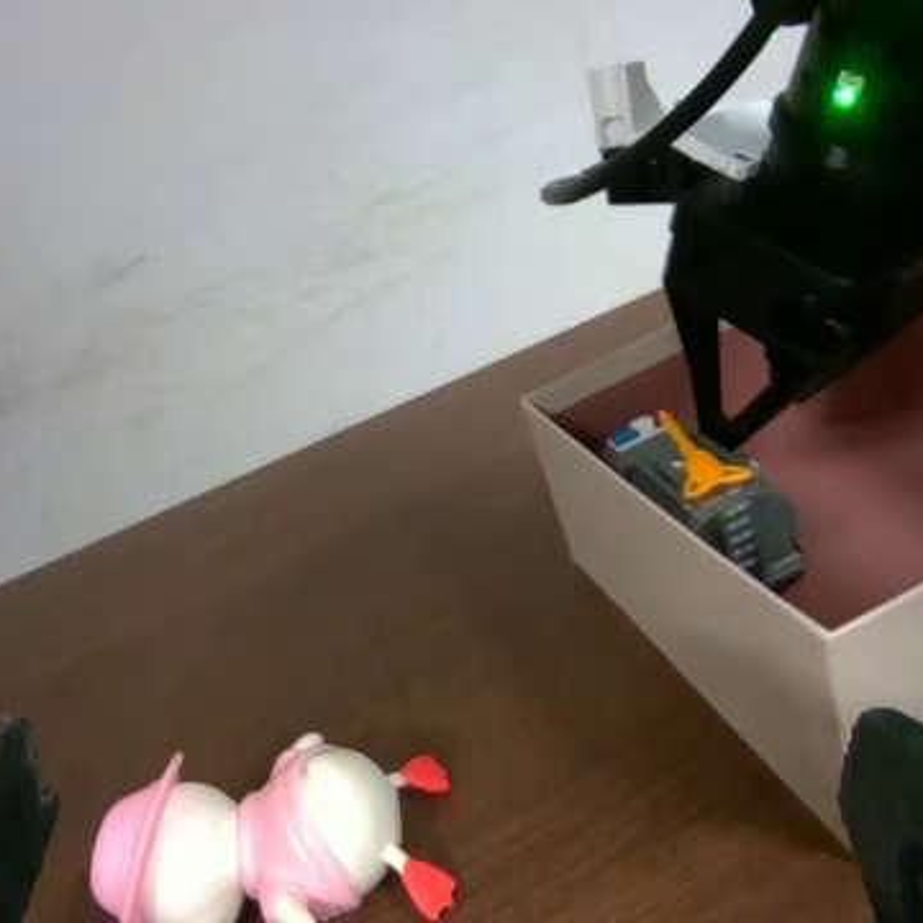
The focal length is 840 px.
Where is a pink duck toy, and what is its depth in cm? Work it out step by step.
Pixel: (293, 849)
Endpoints: (100, 832), (397, 826)
Apparent size = sqrt((397 - 100)^2 + (832 - 826)^2) = 297 px
Physical size: about 10.1 cm
Depth = focal length * physical size / apparent size = 840 * 10.1 / 297 = 28.6 cm
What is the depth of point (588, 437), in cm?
38.1
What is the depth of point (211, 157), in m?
0.54
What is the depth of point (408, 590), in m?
0.43
